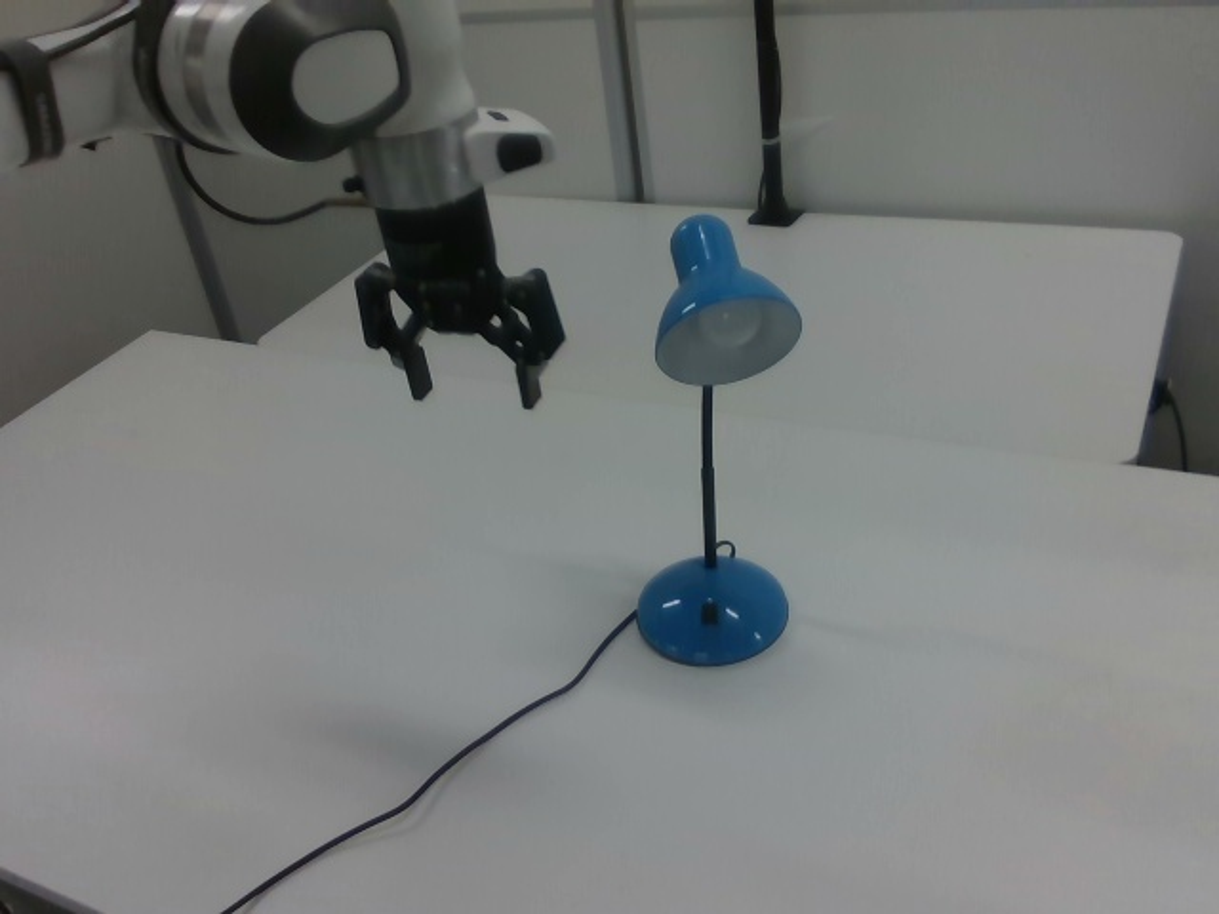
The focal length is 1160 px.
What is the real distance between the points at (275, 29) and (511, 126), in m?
0.178
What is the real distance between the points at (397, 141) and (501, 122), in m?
0.075
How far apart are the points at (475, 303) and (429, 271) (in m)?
0.047
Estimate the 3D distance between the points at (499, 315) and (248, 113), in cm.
25.2
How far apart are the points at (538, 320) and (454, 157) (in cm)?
12.5
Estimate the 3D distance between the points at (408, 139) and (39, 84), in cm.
20.5
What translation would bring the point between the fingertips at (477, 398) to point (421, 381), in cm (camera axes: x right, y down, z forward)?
-4.2, -1.3, 0.6
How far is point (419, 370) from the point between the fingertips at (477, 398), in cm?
4.8
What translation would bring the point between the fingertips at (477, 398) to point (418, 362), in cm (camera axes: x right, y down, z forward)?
-4.4, -2.7, -0.2
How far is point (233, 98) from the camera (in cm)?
62.1
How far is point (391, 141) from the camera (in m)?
0.713
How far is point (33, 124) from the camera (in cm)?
63.8
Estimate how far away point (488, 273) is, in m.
0.790
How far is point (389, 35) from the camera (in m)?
0.654
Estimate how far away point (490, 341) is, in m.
0.812
